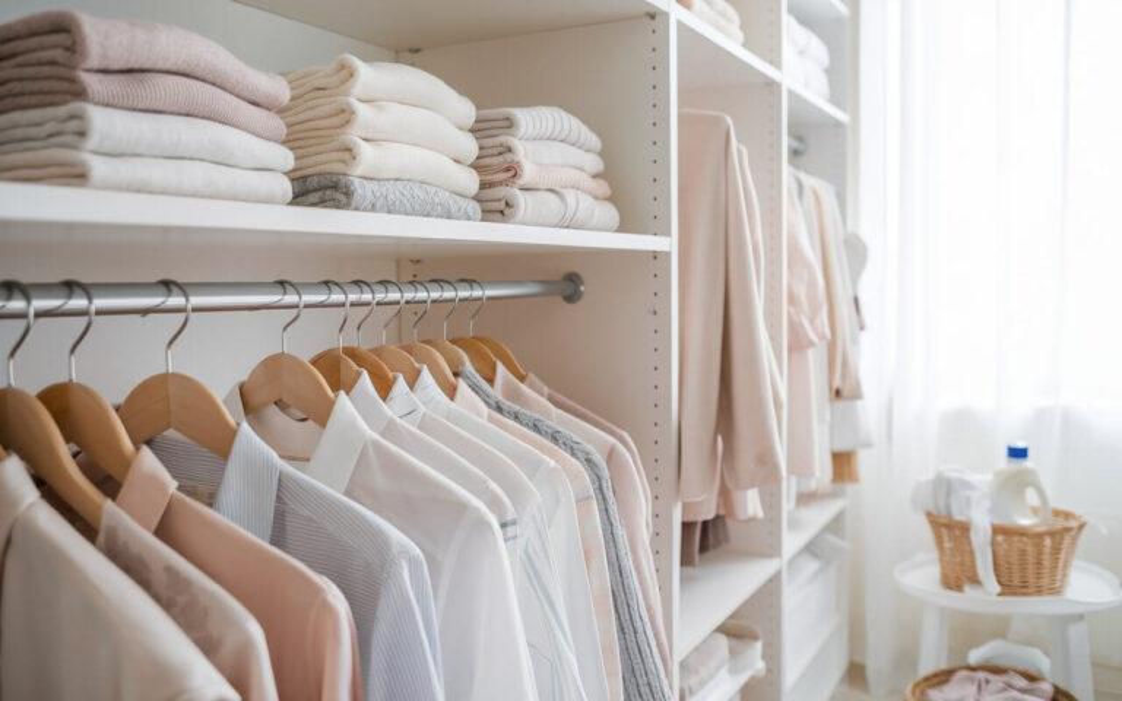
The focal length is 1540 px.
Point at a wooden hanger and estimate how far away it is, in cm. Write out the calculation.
Position in the image: (89, 412)
Edge pixels: (65, 281), (117, 481)
Size in the image = √((117 − 65)² + (481 − 281)²) = 207 px
Actual size ≈ 23.5 cm
Distance = focal length × actual size / size in the image = 1540 × 23.5 / 207 = 174.8 cm
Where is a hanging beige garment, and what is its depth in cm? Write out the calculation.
Position in the image: (719, 326)
Edge pixels: (710, 113), (716, 510)
Size in the image = √((716 − 710)² + (510 − 113)²) = 397 px
Actual size ≈ 70.4 cm
Distance = focal length × actual size / size in the image = 1540 × 70.4 / 397 = 273.1 cm
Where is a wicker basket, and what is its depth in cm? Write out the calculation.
Position in the image: (1011, 554)
Edge pixels: (940, 554), (1074, 554)
Size in the image = 1074 − 940 = 134 px
Actual size ≈ 29.0 cm
Distance = focal length × actual size / size in the image = 1540 × 29.0 / 134 = 333.3 cm
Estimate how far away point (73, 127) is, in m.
1.628
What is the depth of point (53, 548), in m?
1.585
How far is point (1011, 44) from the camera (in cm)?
381.5
